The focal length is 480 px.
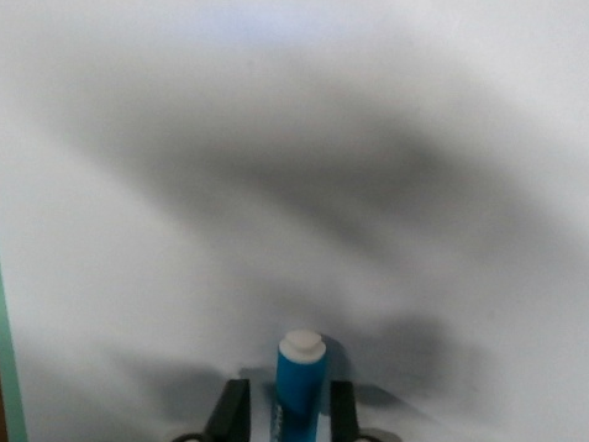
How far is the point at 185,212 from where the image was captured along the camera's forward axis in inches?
6.12

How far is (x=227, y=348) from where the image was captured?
0.546 ft

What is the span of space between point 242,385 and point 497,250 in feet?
0.301

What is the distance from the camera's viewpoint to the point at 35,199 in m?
0.161

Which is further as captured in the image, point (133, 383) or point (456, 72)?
point (133, 383)

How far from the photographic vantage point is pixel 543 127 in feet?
0.442

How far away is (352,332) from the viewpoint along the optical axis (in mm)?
159

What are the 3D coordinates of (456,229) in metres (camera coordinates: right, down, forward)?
(0.050, 0.003, 0.145)

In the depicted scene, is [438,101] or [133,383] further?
[133,383]

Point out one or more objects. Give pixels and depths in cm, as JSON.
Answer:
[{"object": "blue marker", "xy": [294, 427], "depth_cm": 15.7}, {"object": "clipboard", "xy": [334, 125], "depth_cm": 14.2}]

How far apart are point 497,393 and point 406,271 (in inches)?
2.19

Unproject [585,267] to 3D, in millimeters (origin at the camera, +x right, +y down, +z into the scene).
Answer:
(92, 15, 143)

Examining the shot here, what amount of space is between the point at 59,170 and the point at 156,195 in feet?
0.105

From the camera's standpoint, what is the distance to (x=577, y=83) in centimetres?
13.1

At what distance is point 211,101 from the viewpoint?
145mm

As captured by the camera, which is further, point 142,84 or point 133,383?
point 133,383

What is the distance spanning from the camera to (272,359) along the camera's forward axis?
0.543 ft

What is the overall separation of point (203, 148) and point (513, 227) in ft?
0.323
